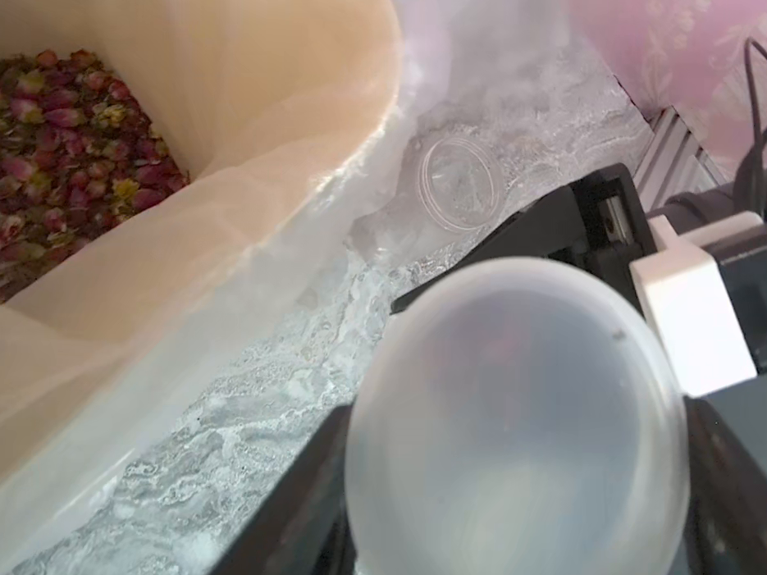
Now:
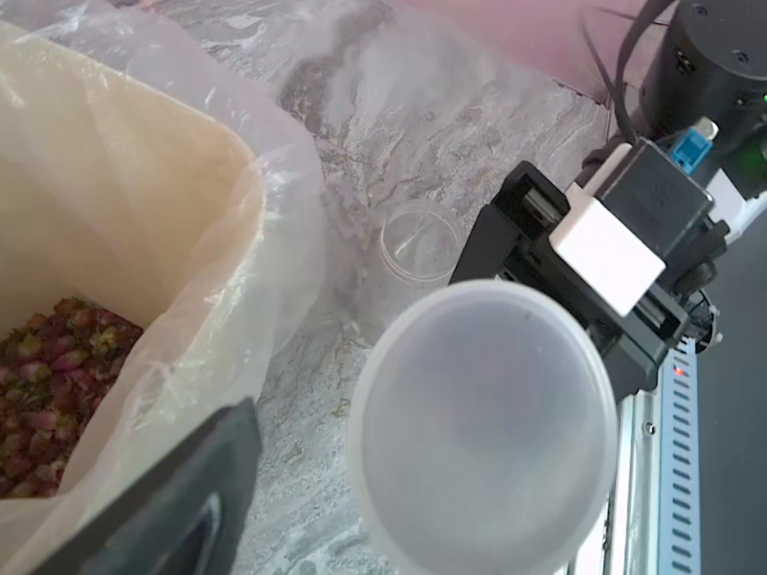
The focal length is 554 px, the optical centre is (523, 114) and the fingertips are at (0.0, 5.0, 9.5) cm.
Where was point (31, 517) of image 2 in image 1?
[46, 353]
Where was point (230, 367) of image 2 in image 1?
[306, 265]
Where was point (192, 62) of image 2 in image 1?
out of view
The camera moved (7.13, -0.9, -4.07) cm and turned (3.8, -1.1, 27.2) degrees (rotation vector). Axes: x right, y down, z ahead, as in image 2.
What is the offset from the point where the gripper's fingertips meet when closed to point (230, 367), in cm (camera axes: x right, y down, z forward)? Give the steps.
Same point in image 1: (306, 265)
Lens distortion: small
Without the rotation = (306, 265) rotated by (-3.8, 1.1, -27.2) degrees = (416, 385)
Parallax in x = 416 - 230 = 186 px
Pixels from centre = 416 - 523 = -107 px
Depth = (focal length * move right - pixels from centre * move ahead) / parallax = (554 * 7.13 - (-107) * (-4.07)) / 186 = (3950.02 - 435.49) / 186 = 3514.53 / 186 = 18.9 cm
Right of the camera: about -10.0 cm
Down from the camera: about 8.1 cm
Offset = (right, down, depth) - fingertips = (-10.0, 8.1, 18.9) - (0.0, 5.0, 9.5) = (-10.0, 3.1, 9.4) cm
Between the fingers? no
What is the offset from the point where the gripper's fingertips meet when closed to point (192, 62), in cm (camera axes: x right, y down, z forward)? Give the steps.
Same point in image 1: out of view, so can't triangulate
Depth by eye: about 25.2 cm
Right of the camera: about -15.1 cm
Down from the camera: about -2.2 cm
Offset = (right, down, depth) - fingertips = (-15.1, -2.2, 25.2) - (0.0, 5.0, 9.5) = (-15.1, -7.2, 15.7) cm
Between the fingers? no
